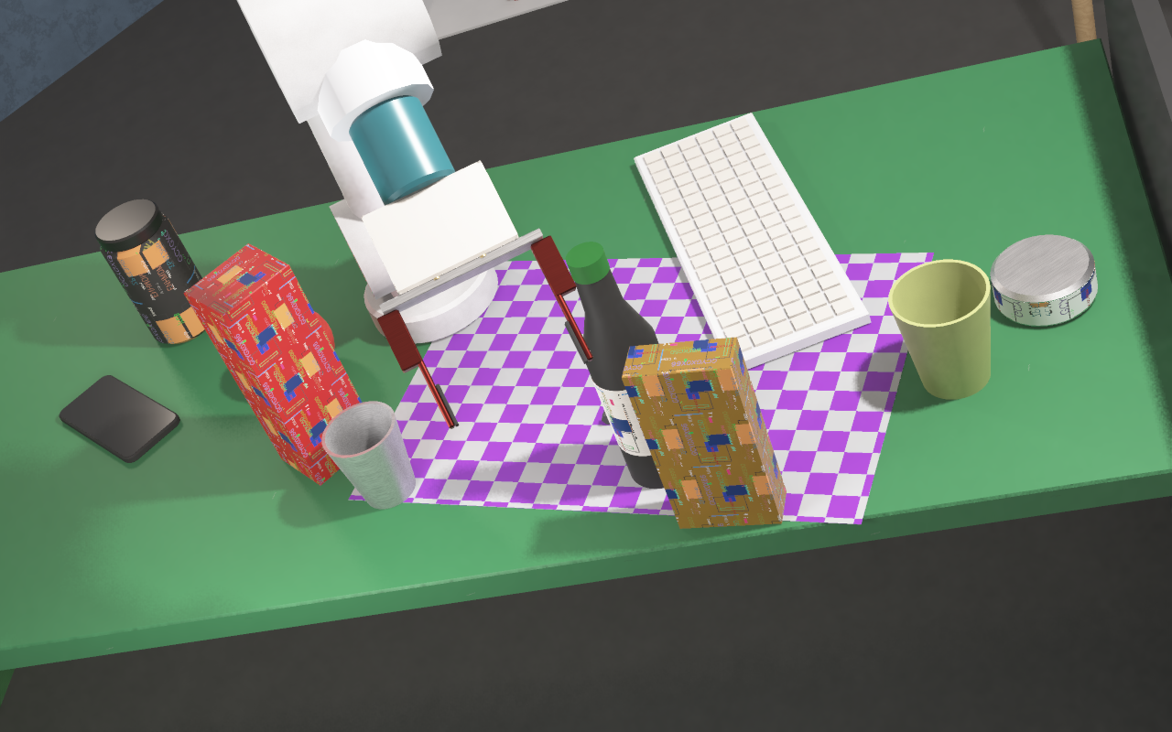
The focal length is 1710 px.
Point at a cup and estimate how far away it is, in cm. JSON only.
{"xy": [376, 465], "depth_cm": 145.5}
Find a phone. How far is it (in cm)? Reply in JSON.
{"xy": [119, 418], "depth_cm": 170.0}
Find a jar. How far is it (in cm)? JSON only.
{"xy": [151, 268], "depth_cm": 171.0}
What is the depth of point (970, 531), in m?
2.078
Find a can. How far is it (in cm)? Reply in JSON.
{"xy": [1044, 280], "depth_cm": 141.2}
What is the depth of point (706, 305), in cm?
155.0
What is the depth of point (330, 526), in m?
1.504
